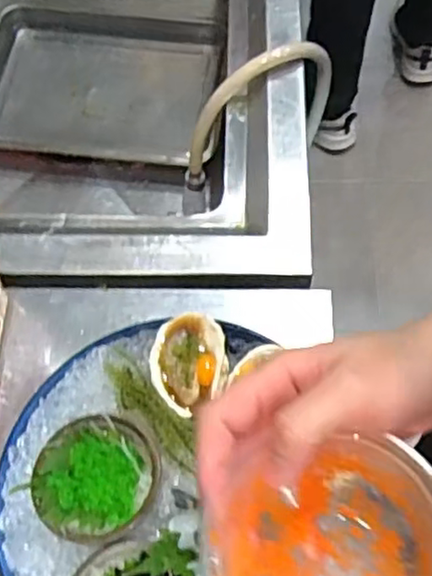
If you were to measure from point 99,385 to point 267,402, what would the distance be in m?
0.21

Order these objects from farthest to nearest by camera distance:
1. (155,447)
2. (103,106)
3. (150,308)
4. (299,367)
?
(103,106) > (150,308) > (155,447) > (299,367)

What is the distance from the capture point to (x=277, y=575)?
0.31m

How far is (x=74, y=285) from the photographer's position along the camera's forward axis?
588 millimetres

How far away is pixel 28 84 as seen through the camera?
1053 millimetres

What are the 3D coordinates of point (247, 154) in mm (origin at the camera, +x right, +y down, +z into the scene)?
(32, -130, 650)

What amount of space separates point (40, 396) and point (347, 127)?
1244 mm

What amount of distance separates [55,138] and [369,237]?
2.563 feet

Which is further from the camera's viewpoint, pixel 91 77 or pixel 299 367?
pixel 91 77

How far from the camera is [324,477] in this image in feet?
1.08

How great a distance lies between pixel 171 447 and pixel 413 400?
198 mm

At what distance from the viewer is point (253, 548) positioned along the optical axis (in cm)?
31.7

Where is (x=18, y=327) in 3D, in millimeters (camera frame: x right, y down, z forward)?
(-169, 34, 584)

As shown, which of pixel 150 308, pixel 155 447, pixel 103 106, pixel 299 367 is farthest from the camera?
pixel 103 106

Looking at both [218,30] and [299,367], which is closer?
[299,367]

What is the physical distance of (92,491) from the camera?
41.3cm

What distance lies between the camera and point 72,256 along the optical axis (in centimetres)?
59.4

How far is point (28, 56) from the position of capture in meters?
1.07

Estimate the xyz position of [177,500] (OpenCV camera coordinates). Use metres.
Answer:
(-0.024, 0.135, 0.423)

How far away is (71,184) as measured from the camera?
3.280ft

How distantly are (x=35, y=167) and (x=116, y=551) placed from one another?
0.72m

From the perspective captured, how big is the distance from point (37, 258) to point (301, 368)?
0.35 metres

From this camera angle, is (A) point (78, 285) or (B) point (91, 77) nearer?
(A) point (78, 285)
